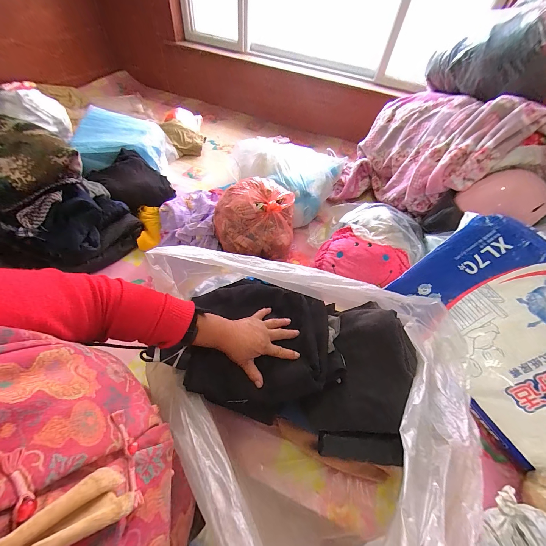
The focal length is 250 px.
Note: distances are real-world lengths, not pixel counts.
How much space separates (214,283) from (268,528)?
0.444 metres

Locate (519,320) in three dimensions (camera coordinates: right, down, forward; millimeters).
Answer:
(561, 107, 564)

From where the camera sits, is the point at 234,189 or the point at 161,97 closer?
the point at 234,189

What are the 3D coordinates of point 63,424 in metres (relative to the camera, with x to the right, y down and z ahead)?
(-0.172, 0.124, 0.203)

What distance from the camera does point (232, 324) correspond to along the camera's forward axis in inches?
18.32

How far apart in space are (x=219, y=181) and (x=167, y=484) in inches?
46.55

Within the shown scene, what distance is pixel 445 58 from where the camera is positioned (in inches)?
36.65

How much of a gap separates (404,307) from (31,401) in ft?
2.008

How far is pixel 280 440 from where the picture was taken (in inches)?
21.90

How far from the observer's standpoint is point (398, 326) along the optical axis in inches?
18.79

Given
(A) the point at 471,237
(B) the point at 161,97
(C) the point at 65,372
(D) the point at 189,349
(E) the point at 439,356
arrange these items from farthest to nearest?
(B) the point at 161,97, (A) the point at 471,237, (E) the point at 439,356, (D) the point at 189,349, (C) the point at 65,372

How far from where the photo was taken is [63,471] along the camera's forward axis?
188 mm

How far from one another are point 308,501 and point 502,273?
0.675m

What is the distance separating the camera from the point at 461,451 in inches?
12.75

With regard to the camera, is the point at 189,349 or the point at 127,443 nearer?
the point at 127,443

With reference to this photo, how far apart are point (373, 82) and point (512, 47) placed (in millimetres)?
1030

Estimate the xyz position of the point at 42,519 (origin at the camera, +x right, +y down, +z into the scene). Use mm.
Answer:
(-144, 155, 156)

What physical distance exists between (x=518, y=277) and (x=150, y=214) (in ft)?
3.742

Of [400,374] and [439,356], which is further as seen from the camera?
[439,356]

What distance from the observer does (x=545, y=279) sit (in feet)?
1.819

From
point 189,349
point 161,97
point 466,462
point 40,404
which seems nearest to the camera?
point 40,404

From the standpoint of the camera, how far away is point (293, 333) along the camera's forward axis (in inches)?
20.66

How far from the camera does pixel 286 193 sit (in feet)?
2.867
